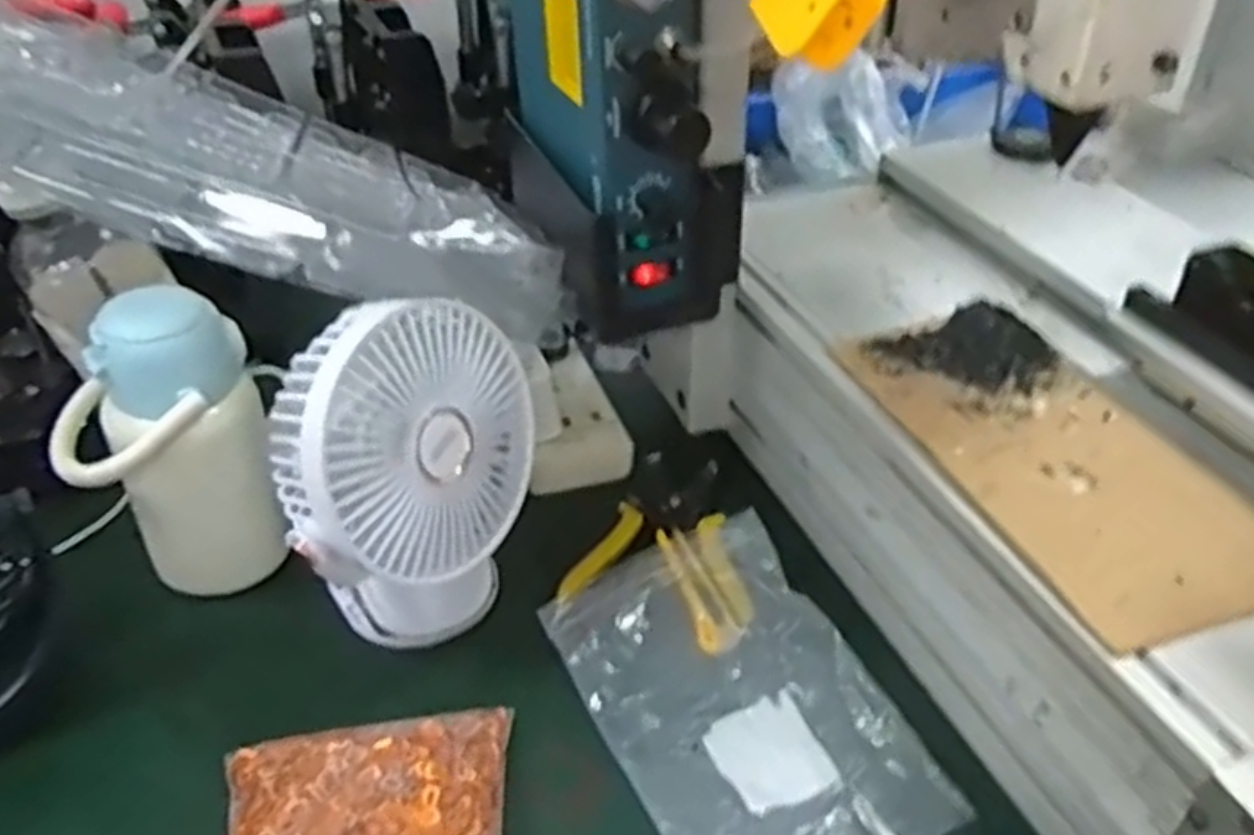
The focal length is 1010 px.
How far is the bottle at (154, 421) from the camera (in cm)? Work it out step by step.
Edges: (172, 283), (172, 590)
Real size across the line of sight ≈ 17.7 cm
Size in pixels = 590 − 283 = 307 px
Distance = focal length × real size / size in pixels = 1010 × 17.7 / 307 = 58.2 cm
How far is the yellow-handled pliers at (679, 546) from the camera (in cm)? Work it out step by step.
Edges: (709, 457), (709, 654)
Real size across the line of sight ≈ 12.7 cm
Size in pixels = 654 − 457 = 197 px
Distance = focal length × real size / size in pixels = 1010 × 12.7 / 197 = 65.1 cm
